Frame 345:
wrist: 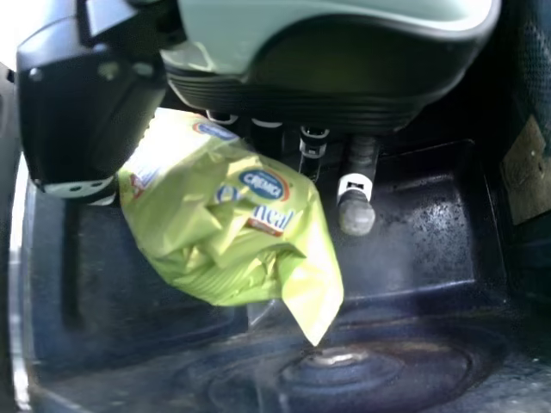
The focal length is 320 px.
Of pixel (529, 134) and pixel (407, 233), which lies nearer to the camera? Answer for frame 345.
Pixel (529, 134).
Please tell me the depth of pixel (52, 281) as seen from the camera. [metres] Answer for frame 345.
0.181 metres.
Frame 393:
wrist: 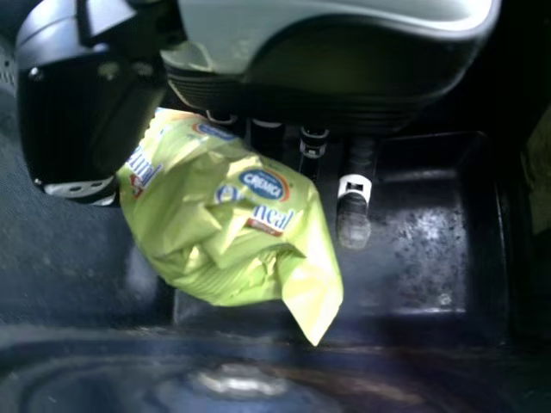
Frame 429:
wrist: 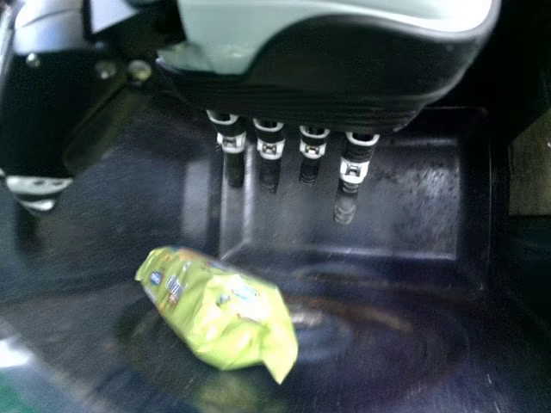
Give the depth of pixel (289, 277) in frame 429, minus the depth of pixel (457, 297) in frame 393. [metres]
0.087 metres.
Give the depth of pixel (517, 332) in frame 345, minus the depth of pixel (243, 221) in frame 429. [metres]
-0.212 metres.
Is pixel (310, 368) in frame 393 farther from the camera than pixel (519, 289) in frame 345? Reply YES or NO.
NO.
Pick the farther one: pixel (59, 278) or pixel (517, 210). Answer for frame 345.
Pixel (517, 210).
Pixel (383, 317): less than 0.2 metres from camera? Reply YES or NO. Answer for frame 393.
NO.
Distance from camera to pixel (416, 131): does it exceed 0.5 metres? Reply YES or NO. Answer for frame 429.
NO.
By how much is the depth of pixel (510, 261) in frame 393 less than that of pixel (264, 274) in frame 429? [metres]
0.134 metres.
